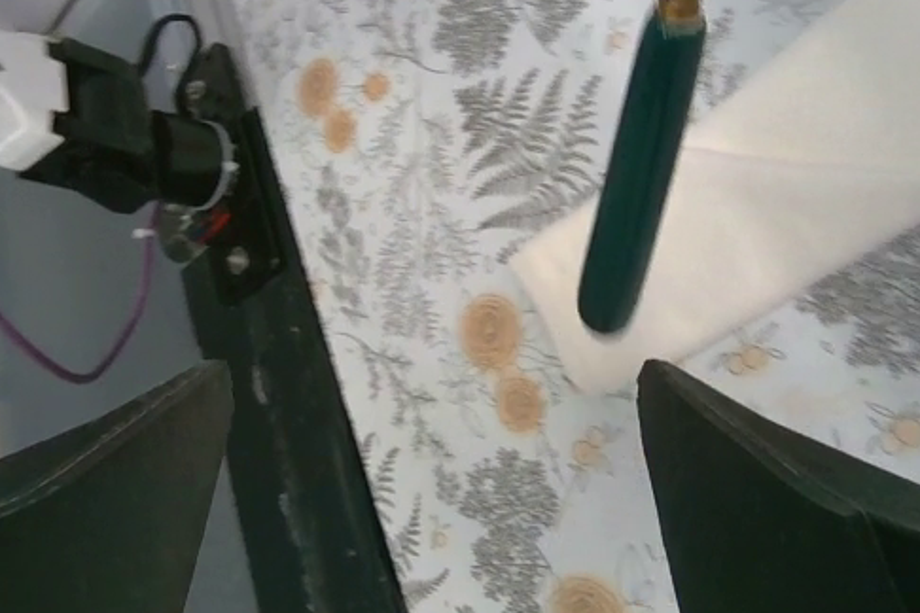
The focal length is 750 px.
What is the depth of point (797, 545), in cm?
8.3
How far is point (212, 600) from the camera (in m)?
0.523
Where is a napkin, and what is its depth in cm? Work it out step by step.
Location: (903, 105)
Endpoints: (765, 68), (894, 234)
Size in pixels = sqrt((894 - 765)**2 + (234 - 68)**2) = 210 px
Physical size ~ 8.6 cm
Distance = focal length * physical size / size in pixels = 750 * 8.6 / 210 = 30.7 cm
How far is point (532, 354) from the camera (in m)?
0.376
